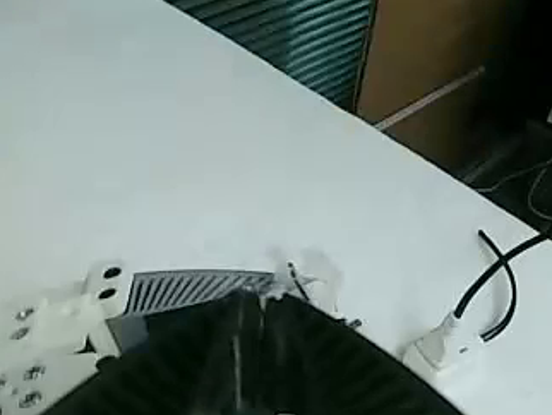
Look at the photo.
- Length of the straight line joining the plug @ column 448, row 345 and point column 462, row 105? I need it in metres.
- about 1.452 metres
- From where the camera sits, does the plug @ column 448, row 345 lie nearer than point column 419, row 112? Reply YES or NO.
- YES
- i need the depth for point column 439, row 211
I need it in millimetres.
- about 611 millimetres
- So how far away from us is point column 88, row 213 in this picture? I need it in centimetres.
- about 57.6 centimetres
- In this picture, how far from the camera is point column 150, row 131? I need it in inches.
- about 25.4 inches
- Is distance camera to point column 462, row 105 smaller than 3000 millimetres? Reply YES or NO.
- YES
